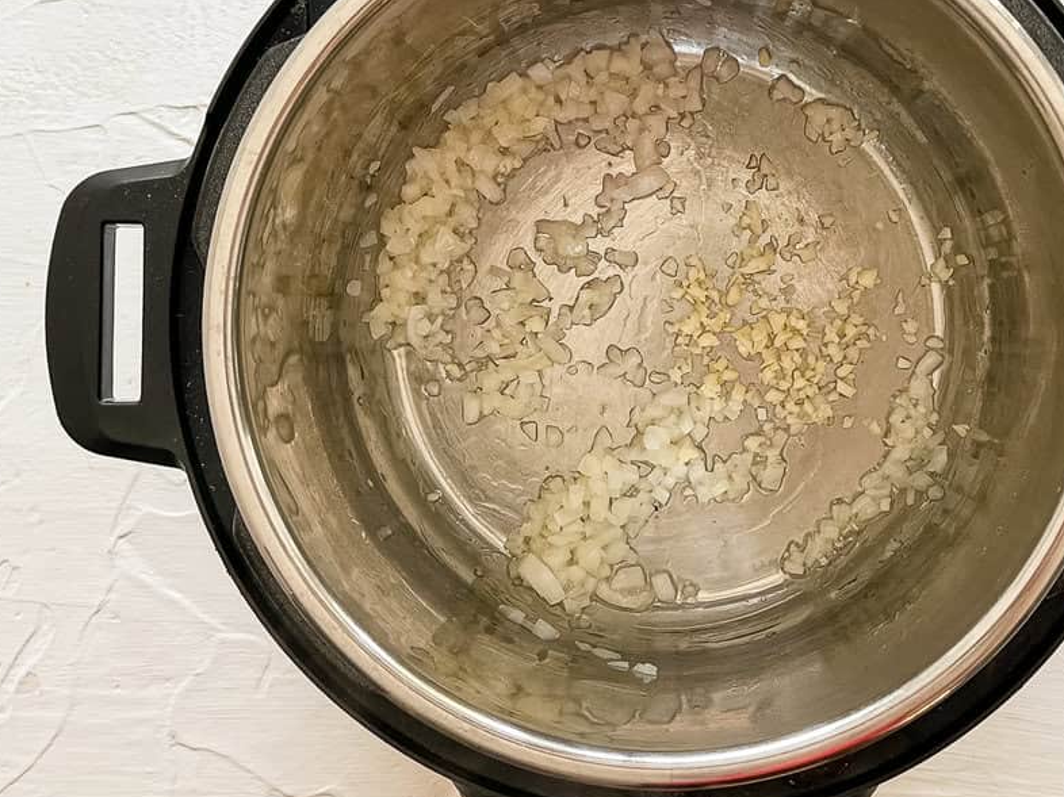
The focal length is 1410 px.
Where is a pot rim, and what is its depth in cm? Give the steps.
Location: (513, 734)
Endpoints: (318, 629), (1020, 25)
Size in pixels = √((1020 − 318)² + (629 − 25)²) = 926 px
Physical size ≈ 22.5 cm
Distance from the camera = focal length × physical size ÷ size in pixels = 1410 × 22.5 ÷ 926 = 34.3 cm
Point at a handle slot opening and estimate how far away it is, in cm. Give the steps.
Location: (122, 313)
Endpoints: (122, 225), (122, 402)
Size in pixels = 402 − 225 = 177 px
Physical size ≈ 5.5 cm
Distance from the camera = focal length × physical size ÷ size in pixels = 1410 × 5.5 ÷ 177 = 43.8 cm
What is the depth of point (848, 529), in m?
0.456
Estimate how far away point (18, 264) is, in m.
0.459
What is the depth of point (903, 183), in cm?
46.5
